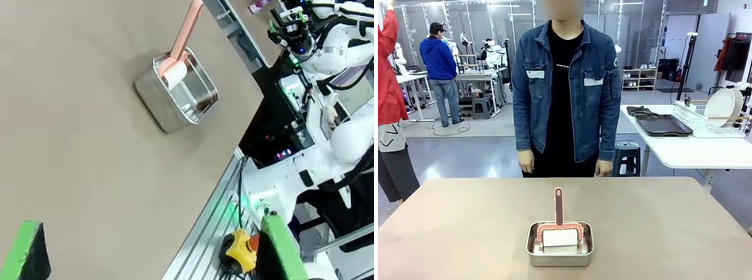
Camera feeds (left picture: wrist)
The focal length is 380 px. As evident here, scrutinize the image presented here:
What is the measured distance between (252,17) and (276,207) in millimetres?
1544

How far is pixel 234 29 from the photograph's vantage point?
2.038m

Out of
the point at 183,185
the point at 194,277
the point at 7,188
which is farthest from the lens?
the point at 194,277

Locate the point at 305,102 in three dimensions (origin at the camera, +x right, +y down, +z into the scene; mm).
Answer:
(733, -220, 2276)

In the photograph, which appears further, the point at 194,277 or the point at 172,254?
the point at 194,277

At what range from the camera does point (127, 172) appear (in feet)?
1.667

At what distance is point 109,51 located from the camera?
1.989ft

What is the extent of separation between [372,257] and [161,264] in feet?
11.009

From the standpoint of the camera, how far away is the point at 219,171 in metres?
0.723

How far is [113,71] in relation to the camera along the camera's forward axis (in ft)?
1.937

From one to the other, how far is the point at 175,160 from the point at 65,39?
0.831ft

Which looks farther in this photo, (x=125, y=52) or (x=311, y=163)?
(x=311, y=163)

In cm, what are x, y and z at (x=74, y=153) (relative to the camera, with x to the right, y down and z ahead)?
(-13.4, 1.7, 44.5)

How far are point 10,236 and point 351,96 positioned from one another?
3.186 meters

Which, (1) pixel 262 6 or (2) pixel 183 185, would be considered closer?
(2) pixel 183 185

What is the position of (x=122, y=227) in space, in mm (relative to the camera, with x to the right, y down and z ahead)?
(-78, 107, 455)

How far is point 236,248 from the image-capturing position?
84.8 centimetres

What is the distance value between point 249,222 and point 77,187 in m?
0.728

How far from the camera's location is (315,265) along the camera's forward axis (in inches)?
48.59

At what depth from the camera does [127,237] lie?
0.455 metres

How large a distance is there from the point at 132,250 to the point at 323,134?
7.061 feet

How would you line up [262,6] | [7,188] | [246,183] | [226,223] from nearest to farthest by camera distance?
[7,188] < [226,223] < [246,183] < [262,6]

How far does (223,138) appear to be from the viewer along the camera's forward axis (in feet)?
2.642
